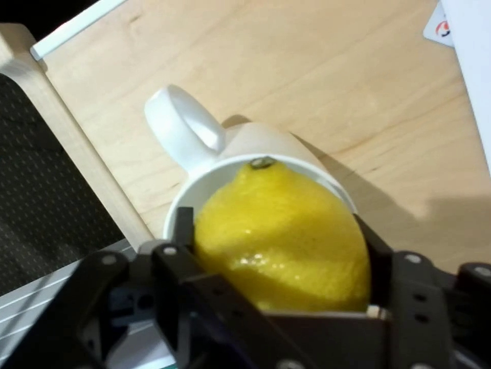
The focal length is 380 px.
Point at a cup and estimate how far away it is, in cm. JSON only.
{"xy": [210, 149], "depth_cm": 18.2}
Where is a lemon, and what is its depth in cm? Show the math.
Location: (281, 240)
Opposite edges: (216, 192), (367, 302)
Apparent size = √((367 − 216)² + (302 − 192)²) = 187 px
Actual size ≈ 6.6 cm
Distance = focal length × actual size ÷ apparent size = 380 × 6.6 ÷ 187 = 13.4 cm
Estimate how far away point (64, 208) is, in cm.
111.5
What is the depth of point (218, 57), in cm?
24.6
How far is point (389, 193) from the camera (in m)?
0.268
